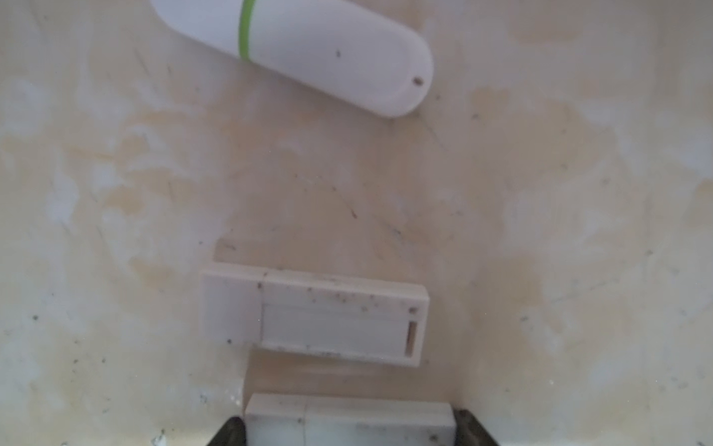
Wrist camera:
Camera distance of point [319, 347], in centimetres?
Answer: 8.5
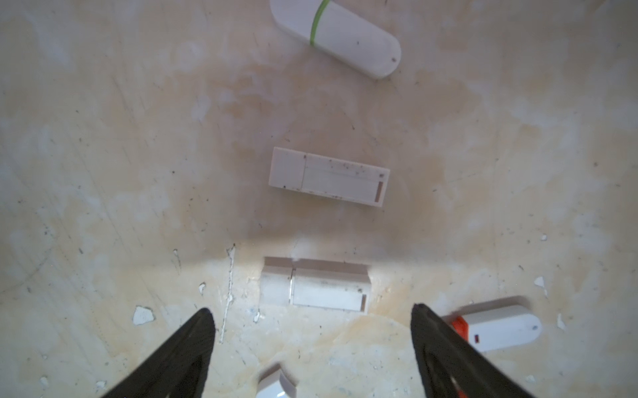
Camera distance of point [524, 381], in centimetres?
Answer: 13.4
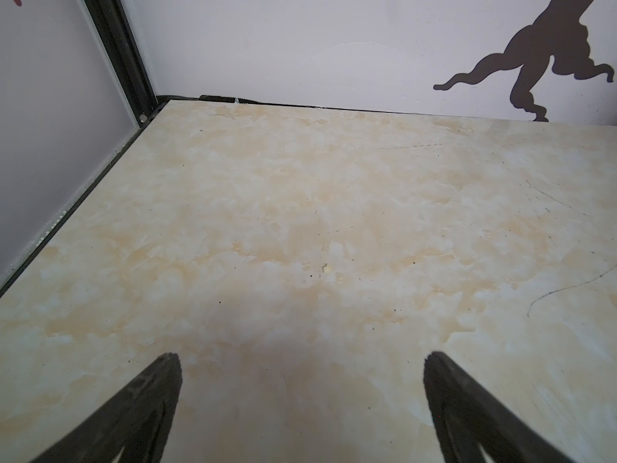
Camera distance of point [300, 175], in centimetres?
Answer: 27.7
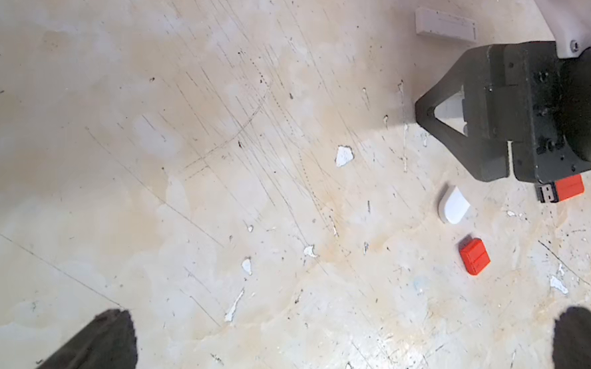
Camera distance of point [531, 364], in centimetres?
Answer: 32.6
